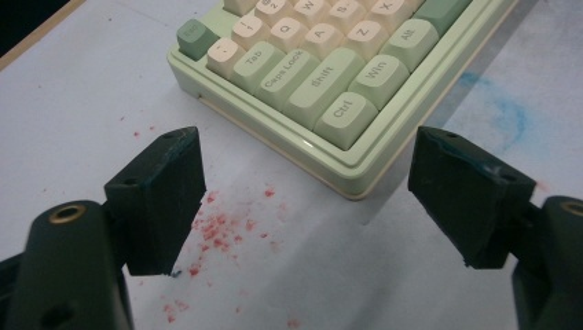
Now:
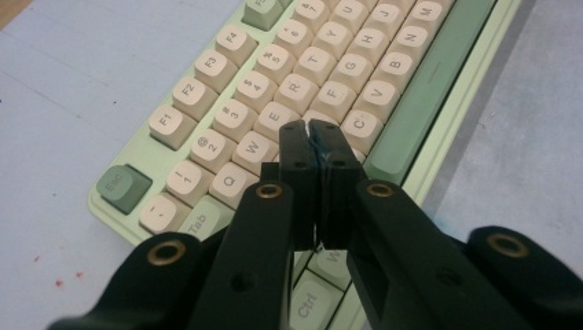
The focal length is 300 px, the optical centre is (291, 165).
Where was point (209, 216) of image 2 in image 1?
[264, 52]
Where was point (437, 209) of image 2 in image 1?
[485, 70]
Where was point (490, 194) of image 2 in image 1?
[545, 55]
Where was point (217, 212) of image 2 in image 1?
[272, 49]
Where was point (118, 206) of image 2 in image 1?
[192, 56]
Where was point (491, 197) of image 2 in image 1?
[547, 58]
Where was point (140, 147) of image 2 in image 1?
[214, 17]
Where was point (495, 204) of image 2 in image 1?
[551, 63]
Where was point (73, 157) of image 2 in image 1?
[158, 51]
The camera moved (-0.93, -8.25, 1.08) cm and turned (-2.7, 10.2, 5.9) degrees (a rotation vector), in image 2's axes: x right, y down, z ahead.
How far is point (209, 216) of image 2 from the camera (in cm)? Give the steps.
In image 1: (264, 52)
Lens distortion: small
Without the rotation = (264, 52) rotated by (2.7, -10.2, -5.9) degrees = (195, 37)
Disparity in y = 37 - 216 = -179 px
Pixels from centre = 37 - 165 = -128 px
Depth = (focal length * move down - pixels from centre * move ahead) / disparity = (300 * (-8.25) - (-128) * 1.08) / (-179) = (-2475 - (-138.24)) / (-179) = -2336.76 / (-179) = 13.1 cm
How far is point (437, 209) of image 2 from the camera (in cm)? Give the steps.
In image 1: (485, 70)
Lens distortion: small
Without the rotation = (485, 70) rotated by (2.7, -10.2, -5.9) degrees = (409, 48)
Disparity in y = 48 - 209 = -161 px
Pixels from centre = 48 - 165 = -117 px
Depth = (focal length * move down - pixels from centre * move ahead) / disparity = (300 * (-8.25) - (-117) * 1.08) / (-161) = (-2475 - (-126.36)) / (-161) = -2348.64 / (-161) = 14.6 cm
